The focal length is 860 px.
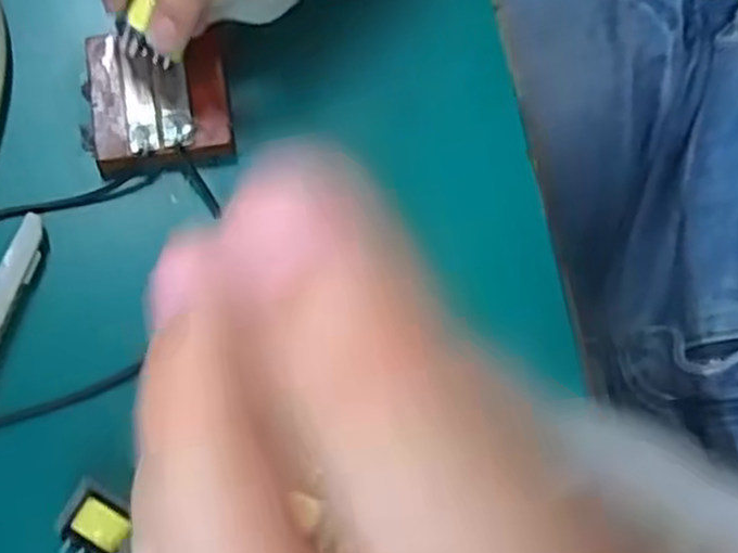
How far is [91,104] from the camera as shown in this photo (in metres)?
0.294

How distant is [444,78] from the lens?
0.327m

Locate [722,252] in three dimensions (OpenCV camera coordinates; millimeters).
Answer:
(154, -11, 419)

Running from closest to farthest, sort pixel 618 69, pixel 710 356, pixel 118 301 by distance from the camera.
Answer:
pixel 118 301 → pixel 710 356 → pixel 618 69

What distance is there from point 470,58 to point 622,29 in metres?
0.169

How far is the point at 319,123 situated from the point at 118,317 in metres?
0.101

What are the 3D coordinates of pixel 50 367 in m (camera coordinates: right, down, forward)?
(-0.109, 0.031, 0.280)

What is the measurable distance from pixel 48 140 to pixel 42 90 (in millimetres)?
21

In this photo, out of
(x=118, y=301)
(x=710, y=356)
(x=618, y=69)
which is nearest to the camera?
(x=118, y=301)

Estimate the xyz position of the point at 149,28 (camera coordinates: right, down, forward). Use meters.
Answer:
(-0.072, -0.081, 0.273)

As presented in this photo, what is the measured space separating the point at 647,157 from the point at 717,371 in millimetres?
119

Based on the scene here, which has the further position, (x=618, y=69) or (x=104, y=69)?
(x=618, y=69)

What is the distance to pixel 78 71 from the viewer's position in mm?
308

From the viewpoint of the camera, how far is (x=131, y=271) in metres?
0.291

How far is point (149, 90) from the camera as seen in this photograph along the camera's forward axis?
0.297 meters

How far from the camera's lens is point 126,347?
285 millimetres

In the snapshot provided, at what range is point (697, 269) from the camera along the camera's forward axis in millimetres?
423

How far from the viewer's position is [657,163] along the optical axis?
1.516 ft

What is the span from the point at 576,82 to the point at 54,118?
10.94 inches

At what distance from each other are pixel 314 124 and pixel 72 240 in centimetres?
9.7

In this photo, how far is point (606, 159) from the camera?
468 mm

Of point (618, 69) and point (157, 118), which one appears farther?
point (618, 69)
